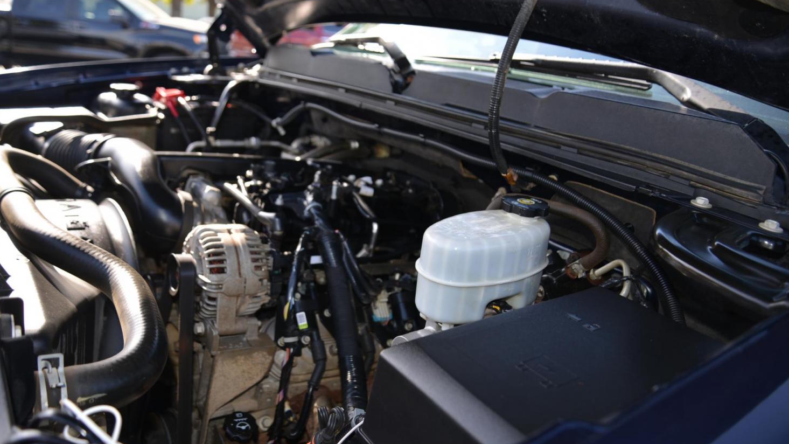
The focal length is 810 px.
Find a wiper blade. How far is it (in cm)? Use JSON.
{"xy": [618, 77], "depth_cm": 122.2}
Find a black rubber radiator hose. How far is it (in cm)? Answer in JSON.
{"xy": [91, 270], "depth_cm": 98.2}
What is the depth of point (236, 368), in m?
1.216
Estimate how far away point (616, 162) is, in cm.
106.0
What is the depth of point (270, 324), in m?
1.267
